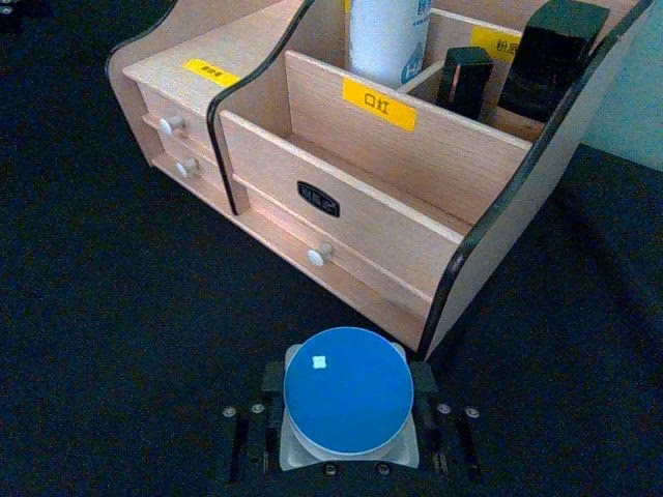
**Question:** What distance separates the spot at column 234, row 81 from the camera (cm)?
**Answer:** 27.2 cm.

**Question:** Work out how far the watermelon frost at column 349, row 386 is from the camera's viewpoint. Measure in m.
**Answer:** 0.143 m.

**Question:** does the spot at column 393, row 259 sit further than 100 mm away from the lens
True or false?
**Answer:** True.

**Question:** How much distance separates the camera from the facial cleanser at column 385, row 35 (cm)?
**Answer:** 21.5 cm.

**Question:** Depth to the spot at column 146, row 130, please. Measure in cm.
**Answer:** 32.4 cm.

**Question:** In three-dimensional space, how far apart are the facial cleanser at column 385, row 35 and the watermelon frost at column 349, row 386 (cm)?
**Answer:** 17.8 cm.

